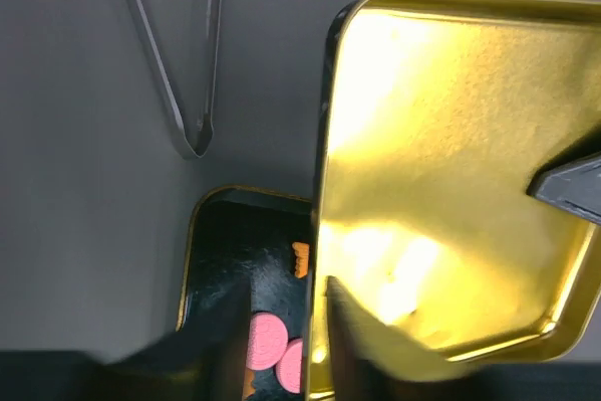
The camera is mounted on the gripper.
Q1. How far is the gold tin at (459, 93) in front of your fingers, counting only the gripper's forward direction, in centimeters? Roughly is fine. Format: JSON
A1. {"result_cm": 5}

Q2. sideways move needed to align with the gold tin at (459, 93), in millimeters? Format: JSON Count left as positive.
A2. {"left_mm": -64}

